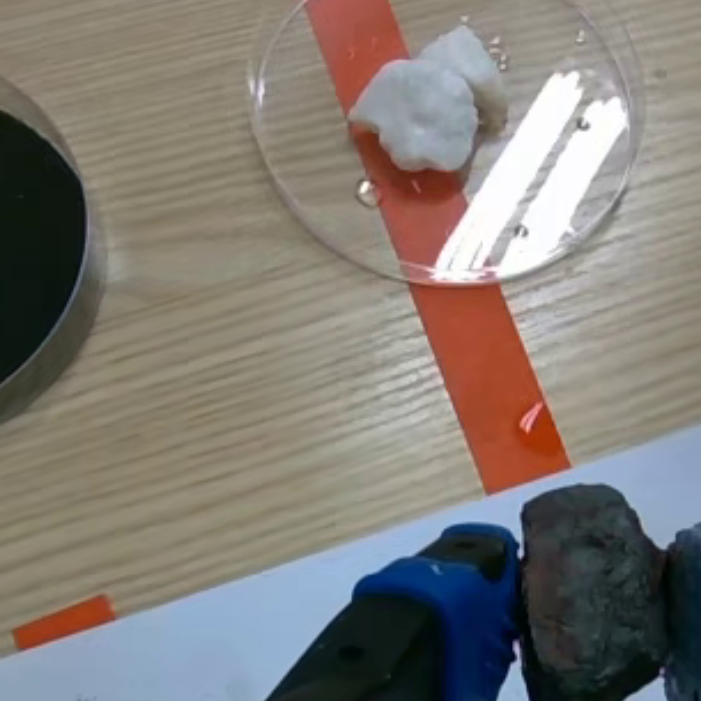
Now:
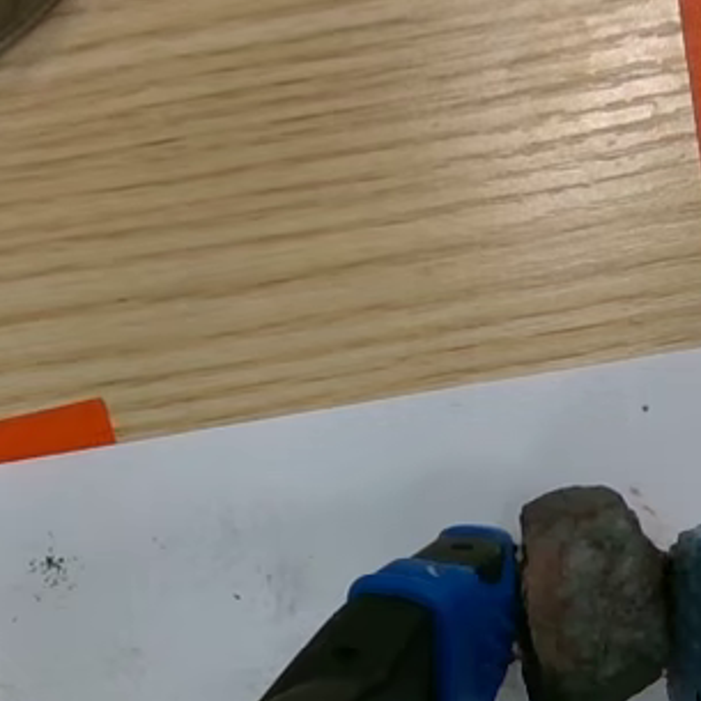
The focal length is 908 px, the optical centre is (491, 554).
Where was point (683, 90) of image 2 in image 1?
[432, 363]
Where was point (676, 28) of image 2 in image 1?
[422, 332]
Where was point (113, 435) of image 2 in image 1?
[114, 615]
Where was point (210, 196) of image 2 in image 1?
[162, 464]
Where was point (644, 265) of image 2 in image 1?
[429, 461]
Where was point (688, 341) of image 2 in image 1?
[464, 498]
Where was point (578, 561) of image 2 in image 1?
moved
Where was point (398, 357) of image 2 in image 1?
[290, 538]
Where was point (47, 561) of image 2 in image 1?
out of view
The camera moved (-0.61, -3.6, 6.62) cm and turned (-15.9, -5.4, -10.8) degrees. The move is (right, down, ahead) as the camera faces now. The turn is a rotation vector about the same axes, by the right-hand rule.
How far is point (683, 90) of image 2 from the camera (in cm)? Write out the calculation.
In image 1: (432, 363)
Lens distortion: small
Without the rotation = (432, 363) rotated by (15.9, 5.4, 10.8) degrees = (582, 77)
Disparity in x = 582 - 683 = -101 px
Pixels from centre = 582 - 491 = 91 px
Depth = (focal length · move right - pixels from centre · move ahead) / disparity = (908 · (-0.61) - 91 · 6.62) / (-101) = (-553.88 - 602.42) / (-101) = -1156.3 / (-101) = 11.4 cm
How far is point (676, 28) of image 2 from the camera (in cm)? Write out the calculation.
In image 1: (422, 332)
Lens distortion: too large to triangulate
Estimated depth ≈ 11.4 cm
